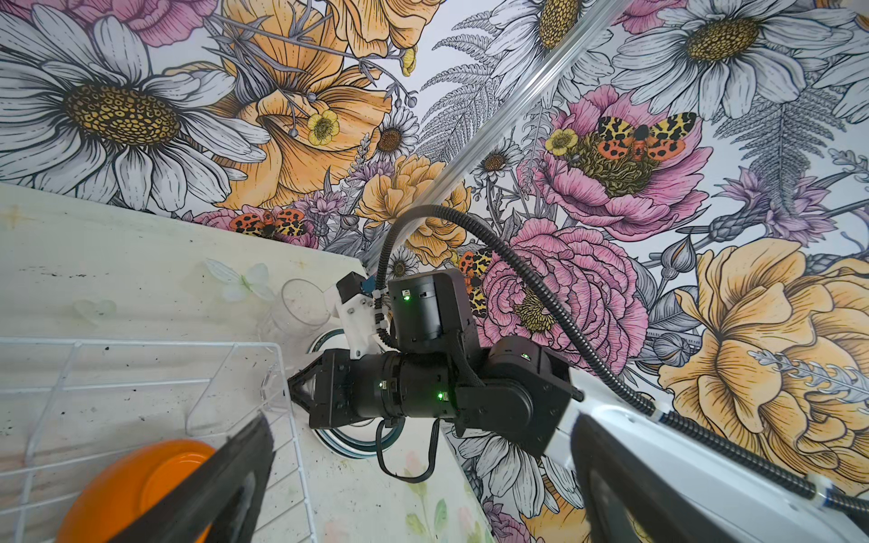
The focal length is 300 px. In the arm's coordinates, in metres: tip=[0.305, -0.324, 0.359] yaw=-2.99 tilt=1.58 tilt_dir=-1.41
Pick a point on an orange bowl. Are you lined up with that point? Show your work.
Orange bowl: pixel (127, 489)
Where the gripper would land if lowered straight down: below the image
Error right in the image ≈ -0.050 m
Error up in the image ≈ 0.075 m
Image right, in the arm's axes = (cos(yaw), sin(yaw)) = (cos(-2.99), sin(-2.99)) = (-0.989, -0.151)
Image up, in the arm's axes = (-sin(yaw), cos(yaw)) = (0.151, -0.989)
Move = error right · image right + error up · image up = -0.050 · (-0.989, -0.151) + 0.075 · (0.151, -0.989) = (0.061, -0.067) m
Goal = tip + move = (0.305, -0.324) + (0.061, -0.067) = (0.366, -0.391) m
Length of the move = √(0.061² + (-0.067)²) = 0.091 m
Lined up (within 0.02 m)? 0.091 ≥ 0.02, so no
